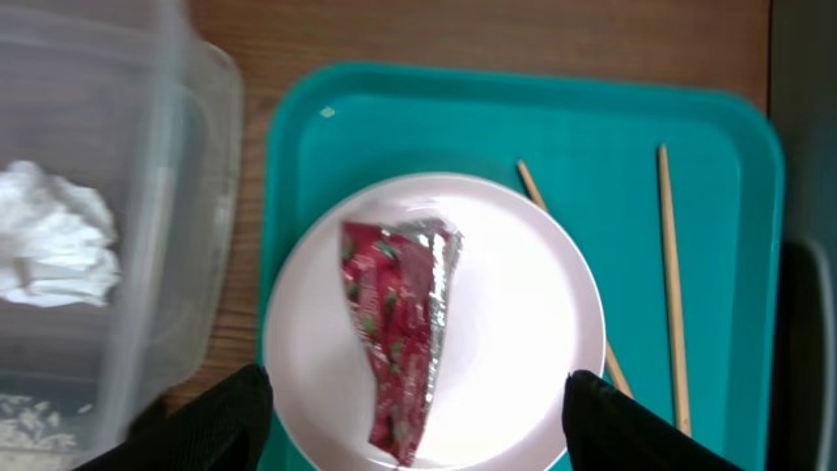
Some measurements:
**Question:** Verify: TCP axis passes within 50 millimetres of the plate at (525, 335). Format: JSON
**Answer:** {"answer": false}

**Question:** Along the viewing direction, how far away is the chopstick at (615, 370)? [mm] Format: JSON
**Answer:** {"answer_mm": 259}

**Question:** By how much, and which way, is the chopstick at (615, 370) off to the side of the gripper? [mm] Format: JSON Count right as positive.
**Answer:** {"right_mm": 121}

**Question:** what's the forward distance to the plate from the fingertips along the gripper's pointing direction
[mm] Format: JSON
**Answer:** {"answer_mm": 130}

